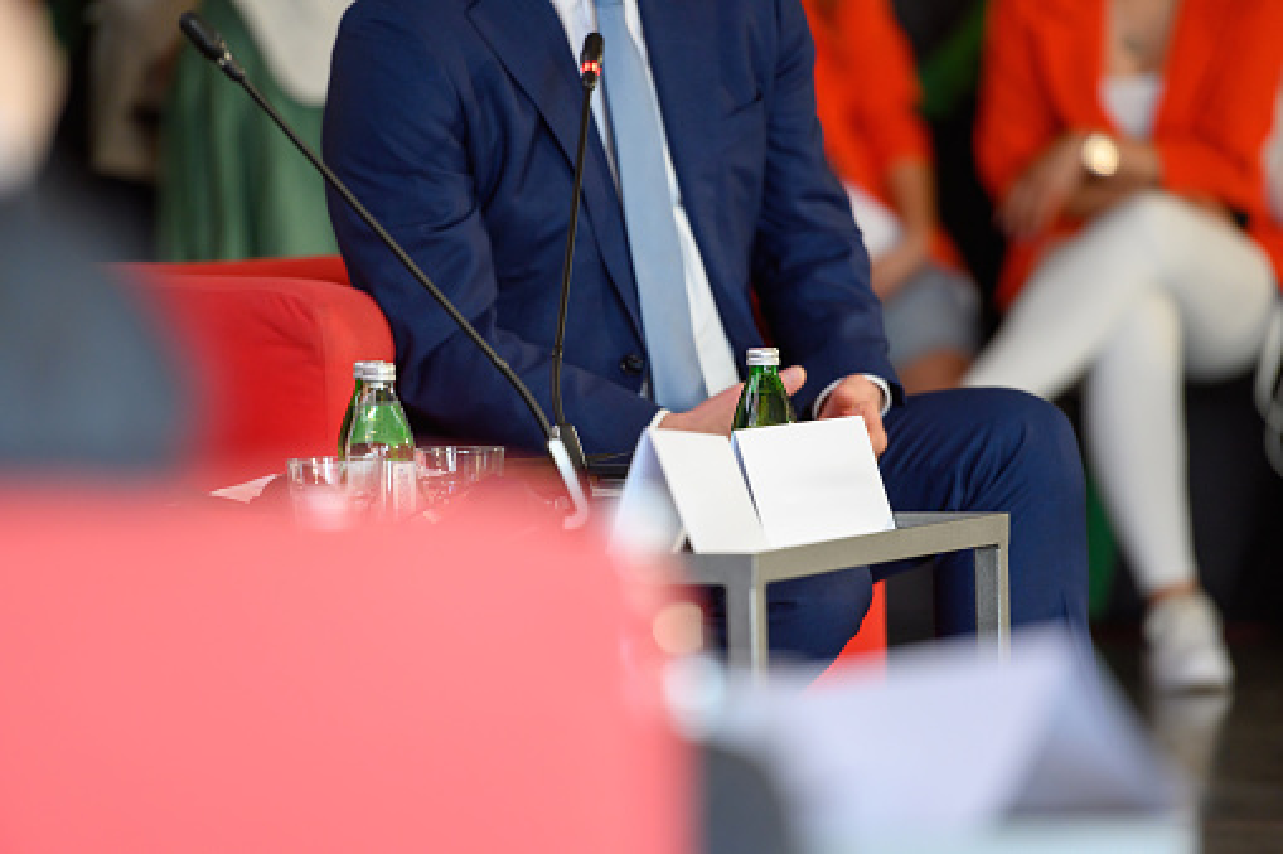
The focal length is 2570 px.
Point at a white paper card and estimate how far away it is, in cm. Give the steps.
Pixel: (815, 479)
Edge pixels: (734, 447), (891, 510)
Apparent span = √((891 − 734)² + (510 − 447)²) = 169 px
Real span ≈ 12.1 cm
Depth = focal length × real span ÷ apparent span = 2570 × 12.1 ÷ 169 = 184.0 cm
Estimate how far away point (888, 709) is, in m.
1.066
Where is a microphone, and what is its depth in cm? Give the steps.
Pixel: (402, 255)
Edge pixels: (190, 13), (583, 522)
Apparent span = √((583 − 190)² + (522 − 13)²) = 643 px
Real span ≈ 48.2 cm
Depth = focal length × real span ÷ apparent span = 2570 × 48.2 ÷ 643 = 192.7 cm
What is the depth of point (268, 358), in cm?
235.2
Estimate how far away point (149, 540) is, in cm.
118.4
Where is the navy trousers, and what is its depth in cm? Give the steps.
Pixel: (964, 479)
Edge pixels: (772, 653), (1075, 442)
Apparent span = √((1075 − 772)² + (653 − 442)²) = 369 px
Real span ≈ 33.3 cm
Depth = focal length × real span ÷ apparent span = 2570 × 33.3 ÷ 369 = 231.9 cm
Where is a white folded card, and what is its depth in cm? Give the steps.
Pixel: (752, 489)
Edge pixels: (621, 500), (880, 477)
Apparent span = √((880 − 621)² + (500 − 477)²) = 260 px
Real span ≈ 18.3 cm
Depth = focal length × real span ÷ apparent span = 2570 × 18.3 ÷ 260 = 180.9 cm
